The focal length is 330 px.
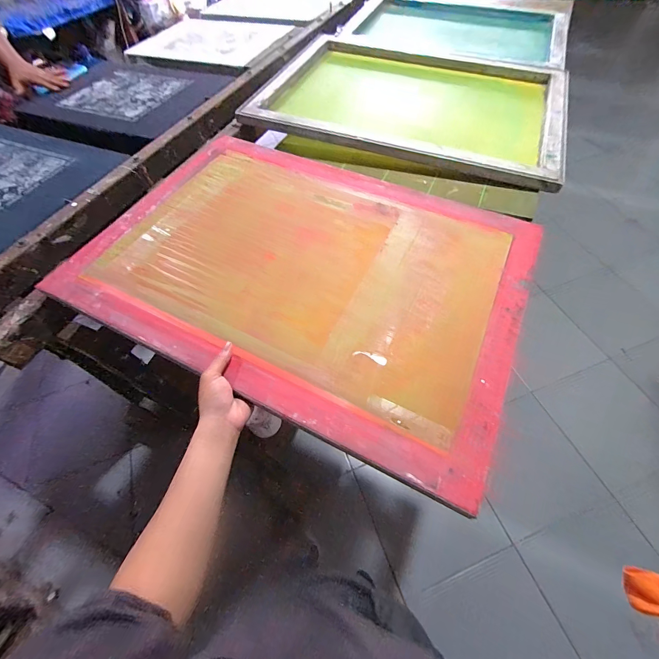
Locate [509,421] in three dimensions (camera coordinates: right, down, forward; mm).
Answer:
(711, 361, 1321)

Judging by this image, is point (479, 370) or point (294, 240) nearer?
point (479, 370)

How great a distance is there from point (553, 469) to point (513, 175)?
109.2 centimetres

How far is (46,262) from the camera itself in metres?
0.629

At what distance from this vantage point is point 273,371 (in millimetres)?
434

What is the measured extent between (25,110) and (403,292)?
1.420 meters

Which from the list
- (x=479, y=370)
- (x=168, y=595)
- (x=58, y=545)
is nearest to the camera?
(x=168, y=595)

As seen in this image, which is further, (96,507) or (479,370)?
(96,507)

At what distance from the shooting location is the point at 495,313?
0.466 meters

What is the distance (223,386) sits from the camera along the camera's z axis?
39.7 centimetres

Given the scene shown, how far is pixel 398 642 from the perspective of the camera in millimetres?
333

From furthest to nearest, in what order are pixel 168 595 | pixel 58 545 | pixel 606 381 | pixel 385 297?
pixel 606 381, pixel 58 545, pixel 385 297, pixel 168 595

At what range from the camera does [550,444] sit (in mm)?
1246

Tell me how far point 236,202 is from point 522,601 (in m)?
1.387

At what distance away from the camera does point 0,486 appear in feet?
4.547

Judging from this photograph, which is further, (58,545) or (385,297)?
(58,545)

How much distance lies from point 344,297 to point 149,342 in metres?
0.277

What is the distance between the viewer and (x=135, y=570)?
31.4cm

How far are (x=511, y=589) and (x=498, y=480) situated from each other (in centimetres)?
33.2

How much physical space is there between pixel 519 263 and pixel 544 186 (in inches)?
9.92

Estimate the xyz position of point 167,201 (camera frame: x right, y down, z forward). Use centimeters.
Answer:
(-29.5, -23.5, 59.4)

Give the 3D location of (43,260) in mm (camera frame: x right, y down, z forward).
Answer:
(-544, -132, 623)

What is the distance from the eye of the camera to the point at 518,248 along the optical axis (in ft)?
1.727
